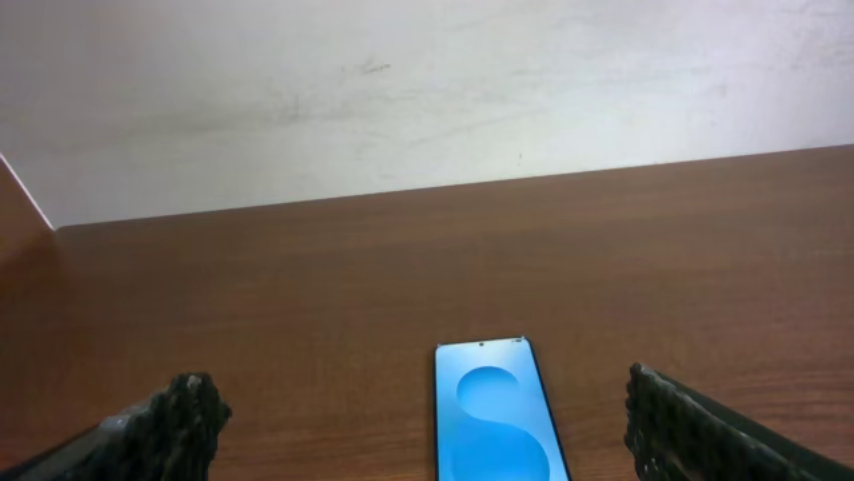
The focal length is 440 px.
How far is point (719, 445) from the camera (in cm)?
6.9
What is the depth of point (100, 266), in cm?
52.3
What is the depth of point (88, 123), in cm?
56.9
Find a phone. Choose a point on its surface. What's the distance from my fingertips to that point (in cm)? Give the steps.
Where the fingertips would meet: pixel (423, 394), depth ≈ 9.5 cm
Phone: pixel (497, 434), depth ≈ 26.4 cm
Forward = object depth − fingertip depth = 26.4 − 9.5 = 16.9 cm
Right of the fingertips ≈ 4.3 cm
Down from the fingertips ≈ 8.4 cm
Distance = √(forward² + right² + down²) = √(16.9² + 4.3² + 8.4²) = 19.4 cm
